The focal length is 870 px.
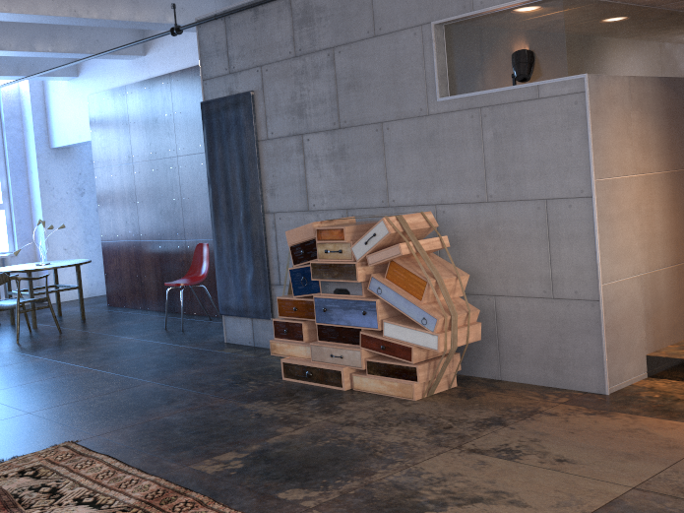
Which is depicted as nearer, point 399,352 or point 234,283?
point 399,352

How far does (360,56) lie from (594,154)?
2275 mm

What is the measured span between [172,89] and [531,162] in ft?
20.5

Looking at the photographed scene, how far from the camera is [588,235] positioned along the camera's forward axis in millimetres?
5890

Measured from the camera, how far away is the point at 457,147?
6.59 metres

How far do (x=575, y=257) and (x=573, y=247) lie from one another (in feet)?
0.22

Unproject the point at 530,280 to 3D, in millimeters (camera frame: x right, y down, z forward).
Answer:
(1345, 166, 6265)

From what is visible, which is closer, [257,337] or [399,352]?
[399,352]

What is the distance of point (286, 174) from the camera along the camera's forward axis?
8073 mm

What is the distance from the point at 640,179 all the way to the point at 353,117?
93.9 inches

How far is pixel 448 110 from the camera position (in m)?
6.61

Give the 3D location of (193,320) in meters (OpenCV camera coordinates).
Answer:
(-1.86, 0.80, 10.85)

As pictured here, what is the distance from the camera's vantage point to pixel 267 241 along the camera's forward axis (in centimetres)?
841

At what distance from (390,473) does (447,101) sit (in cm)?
305

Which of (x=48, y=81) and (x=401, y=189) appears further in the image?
(x=48, y=81)

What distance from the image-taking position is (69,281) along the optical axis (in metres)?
14.2

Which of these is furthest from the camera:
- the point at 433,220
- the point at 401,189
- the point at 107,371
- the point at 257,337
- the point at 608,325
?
the point at 257,337

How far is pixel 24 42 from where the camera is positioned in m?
10.4

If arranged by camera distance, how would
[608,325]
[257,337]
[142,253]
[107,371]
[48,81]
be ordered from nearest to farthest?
1. [608,325]
2. [107,371]
3. [257,337]
4. [142,253]
5. [48,81]

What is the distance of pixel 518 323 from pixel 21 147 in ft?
33.6

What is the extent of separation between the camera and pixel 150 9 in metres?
9.30

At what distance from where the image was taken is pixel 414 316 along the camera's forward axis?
612 centimetres

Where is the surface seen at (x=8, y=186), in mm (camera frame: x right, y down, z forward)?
(-5415, -1134, 13951)
